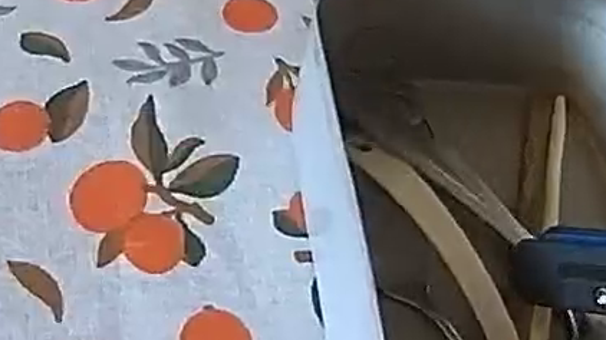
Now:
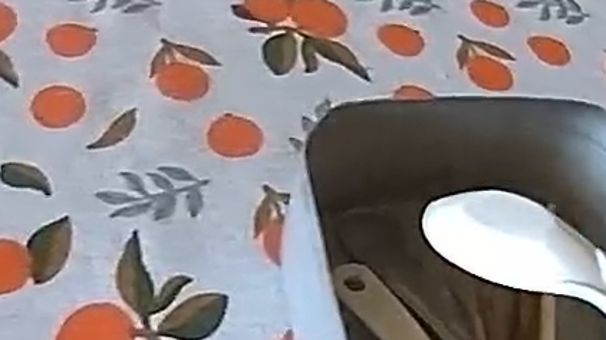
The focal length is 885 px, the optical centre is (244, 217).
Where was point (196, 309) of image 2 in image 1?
[207, 168]
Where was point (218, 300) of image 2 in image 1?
[230, 161]
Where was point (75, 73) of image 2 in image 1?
out of view
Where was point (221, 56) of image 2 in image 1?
out of view
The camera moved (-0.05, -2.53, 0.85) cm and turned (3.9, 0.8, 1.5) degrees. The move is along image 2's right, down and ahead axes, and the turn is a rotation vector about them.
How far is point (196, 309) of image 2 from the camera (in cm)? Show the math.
Match in image 1: (207, 168)
Lens distortion: small
With the camera's turn undone = (207, 168) rotated by (-3.9, -0.8, -1.5) degrees = (194, 229)
Disparity in y = 229 - 309 = -80 px
Pixels from centre = 229 - 217 = 12 px
Depth = (focal length * move down - pixels from centre * move ahead) / disparity = (885 * (-2.53) - 12 * 0.85) / (-80) = (-2239.05 - 10.2) / (-80) = -2249.25 / (-80) = 28.1 cm
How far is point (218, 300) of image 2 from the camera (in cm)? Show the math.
Match in image 1: (230, 161)
Lens distortion: small
With the camera's turn undone = (230, 161) rotated by (-3.9, -0.8, -1.5) degrees = (217, 222)
Disparity in y = 222 - 300 = -78 px
Pixels from centre = 222 - 217 = 5 px
Depth = (focal length * move down - pixels from centre * move ahead) / disparity = (885 * (-2.53) - 5 * 0.85) / (-78) = (-2239.05 - 4.25) / (-78) = -2243.3 / (-78) = 28.8 cm
